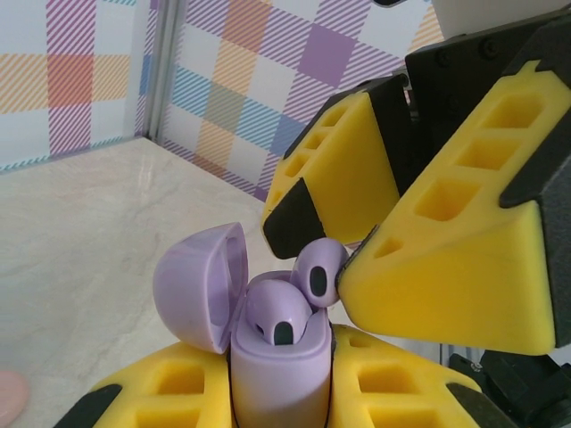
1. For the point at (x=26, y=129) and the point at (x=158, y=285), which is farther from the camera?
The point at (x=26, y=129) is deeper.
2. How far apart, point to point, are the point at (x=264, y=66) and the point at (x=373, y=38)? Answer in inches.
It comes to 8.5 inches.
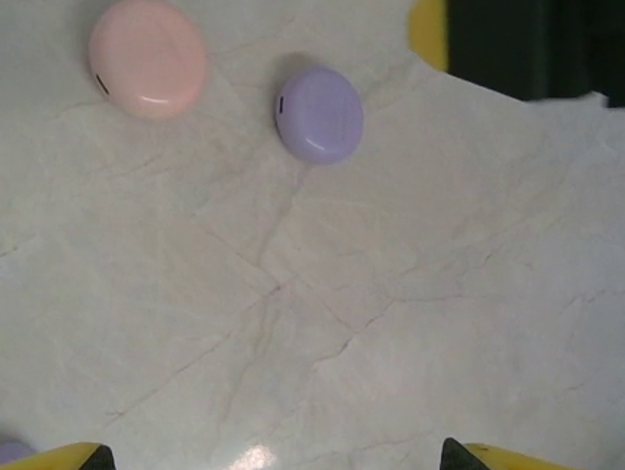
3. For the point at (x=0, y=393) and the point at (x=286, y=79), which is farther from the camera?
The point at (x=286, y=79) is deeper.
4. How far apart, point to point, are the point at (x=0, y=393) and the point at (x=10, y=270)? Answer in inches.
It comes to 1.8 inches.
